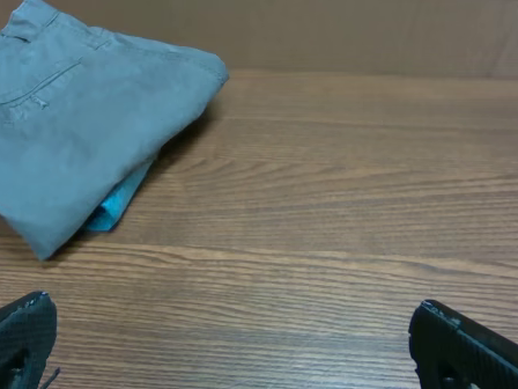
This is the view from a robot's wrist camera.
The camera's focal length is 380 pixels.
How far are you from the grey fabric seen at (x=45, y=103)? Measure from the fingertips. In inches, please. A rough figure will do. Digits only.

13

